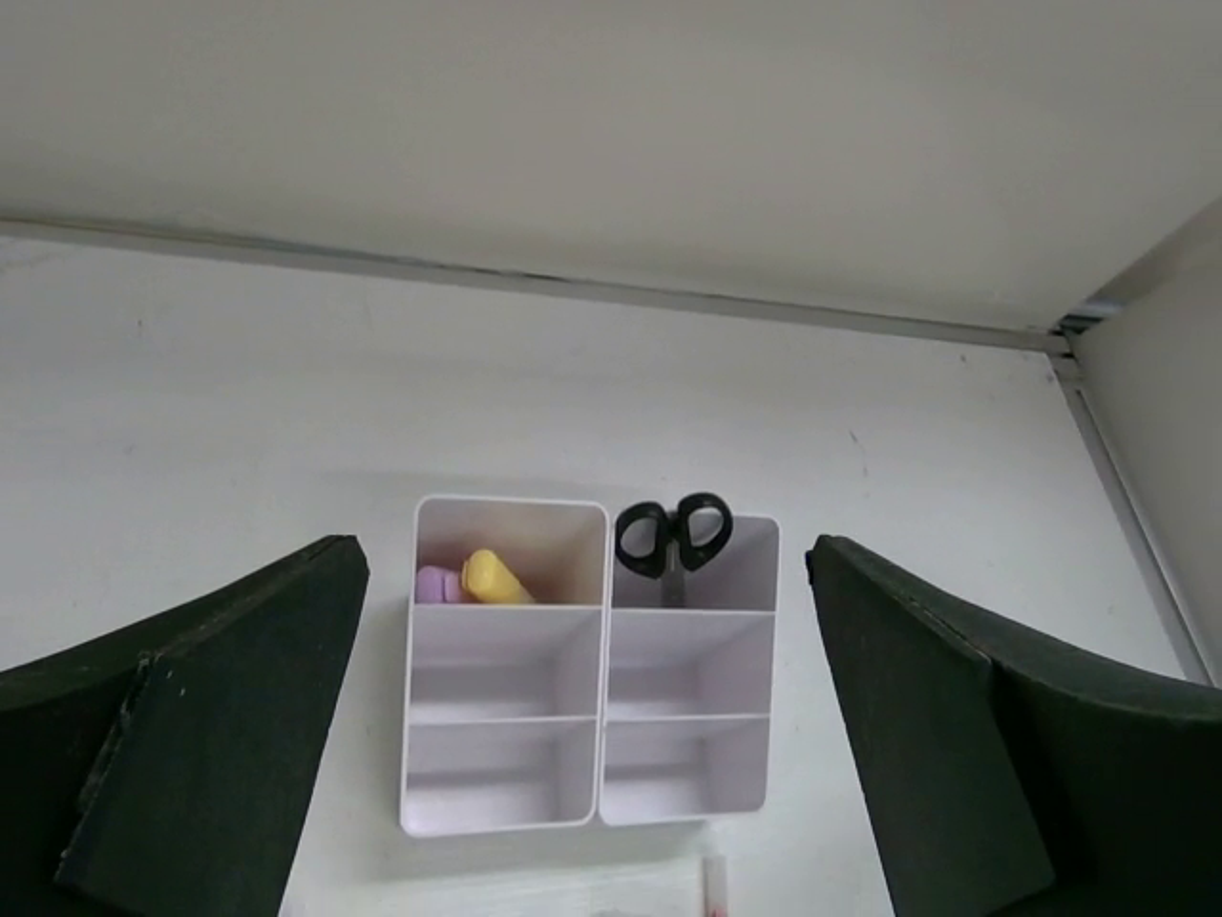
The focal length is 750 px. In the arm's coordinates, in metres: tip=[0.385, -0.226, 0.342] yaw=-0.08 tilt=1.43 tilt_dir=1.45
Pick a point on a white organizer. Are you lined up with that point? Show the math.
White organizer: pixel (596, 702)
Going straight down, the gripper lands at: (440, 780)
Gap right in the picture: about 0.065 m
Gap up in the picture: about 0.026 m
Picture right, in the arm's axes = (cos(yaw), sin(yaw)) = (cos(-0.08), sin(-0.08)) = (0.997, -0.080)
Picture up, in the arm's axes = (-sin(yaw), cos(yaw)) = (0.080, 0.997)
Move = gap right * picture right + gap up * picture up = 0.065 * (0.997, -0.080) + 0.026 * (0.080, 0.997) = (0.067, 0.021) m
Goal = tip + move = (0.385, -0.226) + (0.067, 0.021) = (0.452, -0.205) m
Length of the move = sqrt(0.067^2 + 0.021^2) = 0.070 m
Lined up (within 0.02 m)? 0.070 >= 0.02, so no
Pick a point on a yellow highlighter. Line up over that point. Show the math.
Yellow highlighter: pixel (489, 581)
Going straight down, the gripper lands at: (440, 780)
Gap right in the picture: about 0.006 m
Gap up in the picture: about 0.077 m
Picture right, in the arm's axes = (cos(yaw), sin(yaw)) = (cos(-0.08), sin(-0.08)) = (0.997, -0.080)
Picture up, in the arm's axes = (-sin(yaw), cos(yaw)) = (0.080, 0.997)
Move = gap right * picture right + gap up * picture up = 0.006 * (0.997, -0.080) + 0.077 * (0.080, 0.997) = (0.012, 0.076) m
Goal = tip + move = (0.385, -0.226) + (0.012, 0.076) = (0.397, -0.150) m
Length of the move = sqrt(0.012^2 + 0.076^2) = 0.077 m
Lined up before moving (within 0.02 m)? 0.077 >= 0.02, so no
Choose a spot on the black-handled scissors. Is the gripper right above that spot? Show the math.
Black-handled scissors: pixel (673, 553)
Going straight down, the gripper lands at: (440, 780)
Gap right in the picture: about 0.102 m
Gap up in the picture: about 0.103 m
Picture right, in the arm's axes = (cos(yaw), sin(yaw)) = (cos(-0.08), sin(-0.08)) = (0.997, -0.080)
Picture up, in the arm's axes = (-sin(yaw), cos(yaw)) = (0.080, 0.997)
Move = gap right * picture right + gap up * picture up = 0.102 * (0.997, -0.080) + 0.103 * (0.080, 0.997) = (0.110, 0.095) m
Goal = tip + move = (0.385, -0.226) + (0.110, 0.095) = (0.495, -0.131) m
Length of the move = sqrt(0.110^2 + 0.095^2) = 0.145 m
Lined up (within 0.02 m)? 0.145 >= 0.02, so no
